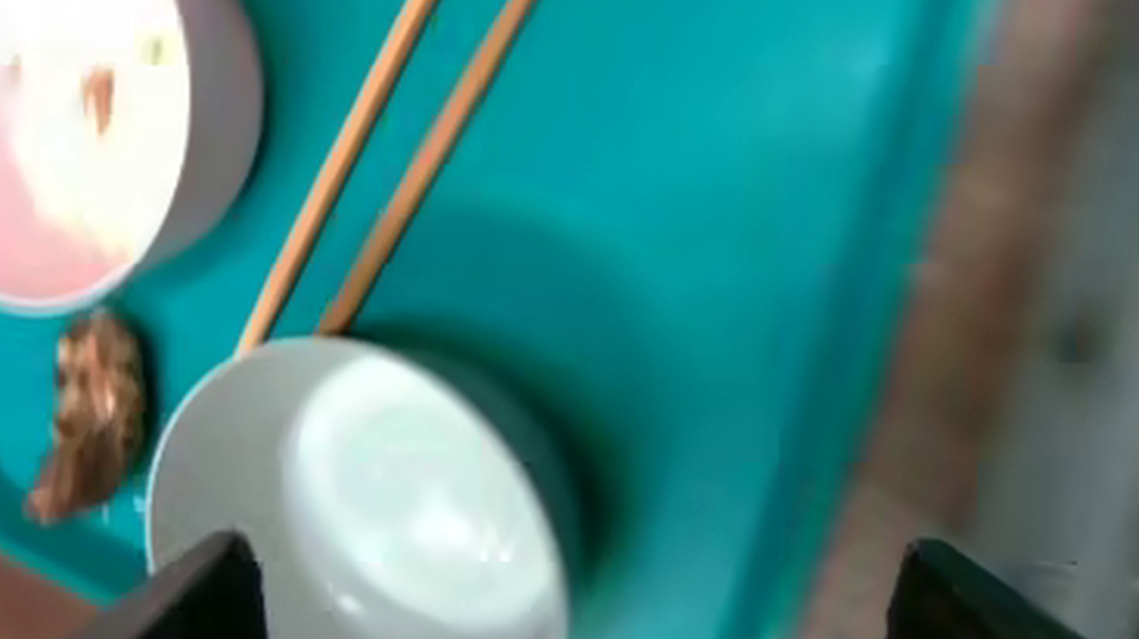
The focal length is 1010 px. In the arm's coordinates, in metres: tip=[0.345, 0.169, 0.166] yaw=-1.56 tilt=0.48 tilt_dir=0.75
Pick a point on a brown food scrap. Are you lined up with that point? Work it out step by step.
Brown food scrap: at (100, 367)
Spot straight below the gripper: (796, 309)
Gap right in the picture: about -0.217 m
Gap up in the picture: about -0.032 m
Picture right, in the arm's axes = (cos(yaw), sin(yaw)) = (cos(-1.56), sin(-1.56)) = (0.011, -1.000)
Picture up, in the arm's axes = (-sin(yaw), cos(yaw)) = (1.000, 0.011)
Move = gap right * picture right + gap up * picture up = -0.217 * (0.011, -1.000) + (-0.032) * (1.000, 0.011) = (-0.034, 0.217) m
Target = tip + move = (0.345, 0.169) + (-0.034, 0.217) = (0.311, 0.386) m
Distance to move = sqrt((-0.034)^2 + 0.217^2) = 0.220 m
Lined up (within 0.02 m)? 0.220 >= 0.02, so no
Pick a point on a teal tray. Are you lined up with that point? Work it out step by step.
Teal tray: at (659, 255)
Spot straight below the gripper: (796, 309)
Gap right in the picture: about -0.036 m
Gap up in the picture: about 0.011 m
Picture right, in the arm's axes = (cos(yaw), sin(yaw)) = (cos(-1.56), sin(-1.56)) = (0.011, -1.000)
Picture up, in the arm's axes = (-sin(yaw), cos(yaw)) = (1.000, 0.011)
Move = gap right * picture right + gap up * picture up = -0.036 * (0.011, -1.000) + 0.011 * (1.000, 0.011) = (0.011, 0.036) m
Target = tip + move = (0.345, 0.169) + (0.011, 0.036) = (0.356, 0.205) m
Distance to move = sqrt(0.011^2 + 0.036^2) = 0.038 m
Lined up (within 0.02 m)? 0.038 >= 0.02, so no
